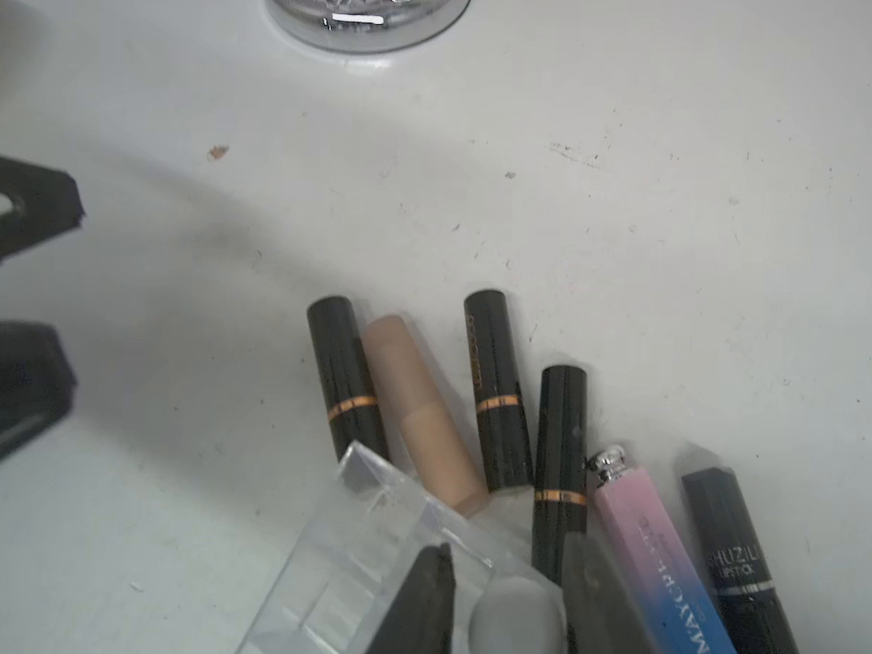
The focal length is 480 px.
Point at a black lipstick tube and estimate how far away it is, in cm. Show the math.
Pixel: (751, 608)
Opposite edges: (717, 595), (771, 576)
Size in pixels = √((771 − 717)² + (595 − 576)²) = 57 px
Real size ≈ 2.0 cm
Depth = focal length × real size ÷ size in pixels = 480 × 2.0 ÷ 57 = 16.8 cm
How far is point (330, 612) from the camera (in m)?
0.174
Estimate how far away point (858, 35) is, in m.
0.355
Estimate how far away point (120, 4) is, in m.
0.344
